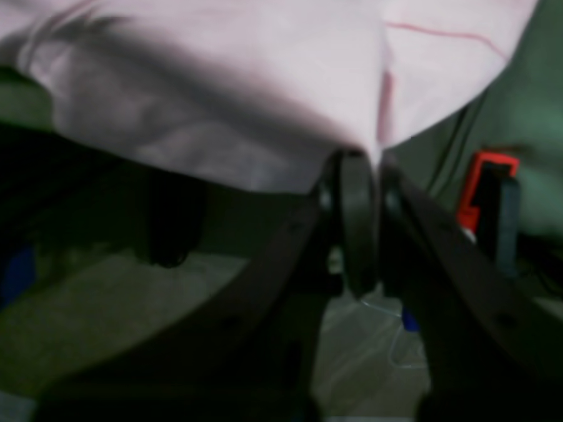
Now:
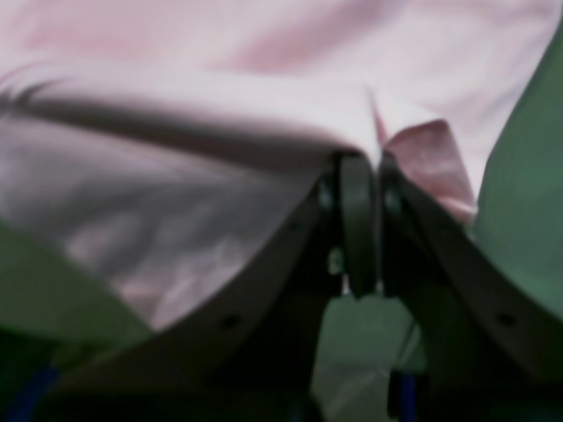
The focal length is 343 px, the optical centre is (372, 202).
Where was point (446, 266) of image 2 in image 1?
on the gripper
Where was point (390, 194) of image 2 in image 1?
on the gripper
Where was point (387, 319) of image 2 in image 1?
[419, 153]
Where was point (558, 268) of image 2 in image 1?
out of view
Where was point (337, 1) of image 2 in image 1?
out of view
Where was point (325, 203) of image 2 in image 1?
on the gripper
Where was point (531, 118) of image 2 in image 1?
out of view
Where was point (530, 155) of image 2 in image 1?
out of view
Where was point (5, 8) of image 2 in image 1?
out of view
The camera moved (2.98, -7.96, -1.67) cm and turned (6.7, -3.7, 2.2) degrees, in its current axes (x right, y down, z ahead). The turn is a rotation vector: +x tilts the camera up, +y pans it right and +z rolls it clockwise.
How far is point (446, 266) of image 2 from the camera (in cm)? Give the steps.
In image 1: it moves with the camera, so can't triangulate
Depth by eye: about 7.1 cm
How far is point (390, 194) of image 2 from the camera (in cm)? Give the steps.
In image 1: it moves with the camera, so can't triangulate
Depth by eye: about 9.8 cm
